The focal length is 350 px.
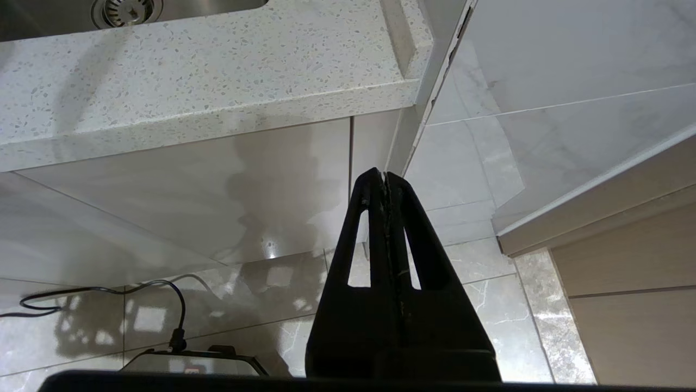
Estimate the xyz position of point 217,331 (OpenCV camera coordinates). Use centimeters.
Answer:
(-33.8, 34.0, 88.5)

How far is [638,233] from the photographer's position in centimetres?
62.2

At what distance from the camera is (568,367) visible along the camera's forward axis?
86.2 centimetres

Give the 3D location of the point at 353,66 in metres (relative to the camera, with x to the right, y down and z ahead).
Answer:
(0.002, -0.107, 0.286)

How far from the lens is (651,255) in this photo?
1.997 ft

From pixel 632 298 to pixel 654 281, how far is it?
82mm

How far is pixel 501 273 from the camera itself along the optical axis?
37.12 inches

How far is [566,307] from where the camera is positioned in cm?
90.5

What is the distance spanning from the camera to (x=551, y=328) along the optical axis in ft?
2.93

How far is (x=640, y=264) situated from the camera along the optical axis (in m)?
0.63

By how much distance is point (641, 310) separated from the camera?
66.8 centimetres

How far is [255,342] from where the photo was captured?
34.45 inches

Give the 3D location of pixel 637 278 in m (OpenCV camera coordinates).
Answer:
(0.541, 0.152, 0.651)
